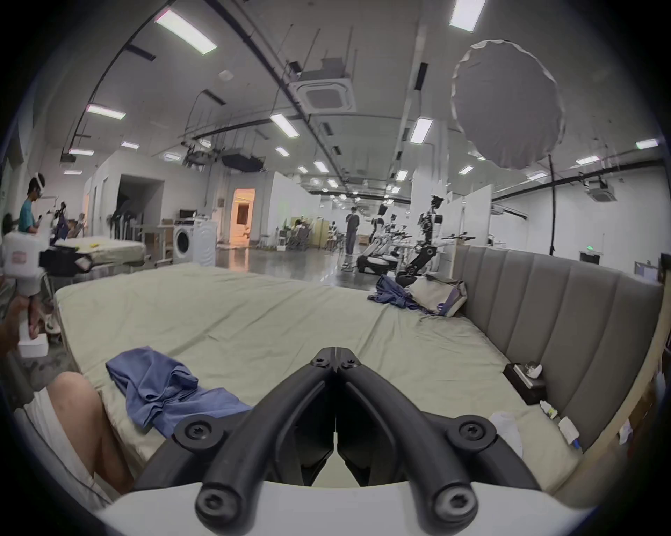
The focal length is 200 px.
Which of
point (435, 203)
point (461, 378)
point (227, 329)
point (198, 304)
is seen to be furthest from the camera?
point (435, 203)

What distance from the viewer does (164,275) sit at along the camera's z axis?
0.931m

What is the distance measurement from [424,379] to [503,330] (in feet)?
1.264

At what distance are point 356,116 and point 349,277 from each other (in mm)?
5701

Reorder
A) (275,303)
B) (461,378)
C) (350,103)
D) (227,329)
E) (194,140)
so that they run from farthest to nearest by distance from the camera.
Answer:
1. (194,140)
2. (350,103)
3. (275,303)
4. (227,329)
5. (461,378)

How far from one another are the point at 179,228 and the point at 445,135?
25.332ft

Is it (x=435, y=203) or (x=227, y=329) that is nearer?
(x=227, y=329)

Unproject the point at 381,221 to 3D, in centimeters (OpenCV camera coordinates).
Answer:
(101.0, -102.0, 421.7)

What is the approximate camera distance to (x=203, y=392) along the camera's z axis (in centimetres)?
27.3

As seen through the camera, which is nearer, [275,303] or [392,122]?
[275,303]

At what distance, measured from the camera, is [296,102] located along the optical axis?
131.75 inches

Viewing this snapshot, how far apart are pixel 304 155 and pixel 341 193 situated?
221.7cm

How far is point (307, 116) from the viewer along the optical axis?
13.582 feet

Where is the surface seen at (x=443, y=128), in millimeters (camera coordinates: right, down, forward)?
(3663, -4732, 4986)

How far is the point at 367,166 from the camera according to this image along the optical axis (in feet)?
24.790

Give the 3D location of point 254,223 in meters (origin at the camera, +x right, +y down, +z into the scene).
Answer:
(-3.040, -1.703, 7.004)

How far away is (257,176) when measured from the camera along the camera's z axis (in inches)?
268.49

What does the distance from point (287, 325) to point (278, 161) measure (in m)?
8.314

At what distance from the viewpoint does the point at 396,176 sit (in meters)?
7.168

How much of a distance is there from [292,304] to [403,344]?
0.477 m

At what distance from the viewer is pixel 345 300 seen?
0.963 meters

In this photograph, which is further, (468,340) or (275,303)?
(275,303)

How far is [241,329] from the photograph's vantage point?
55.4 cm
